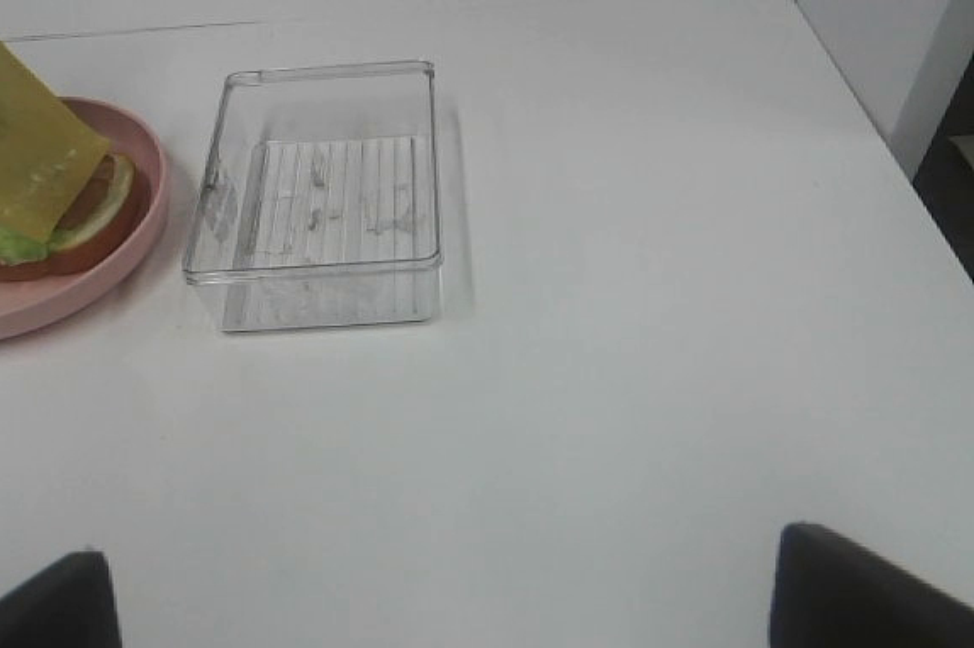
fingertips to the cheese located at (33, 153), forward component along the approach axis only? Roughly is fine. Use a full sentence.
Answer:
The fingertips would draw level with the cheese located at (33, 153) after a forward move of 39 centimeters.
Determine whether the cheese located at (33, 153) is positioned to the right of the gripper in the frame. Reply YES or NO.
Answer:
NO.
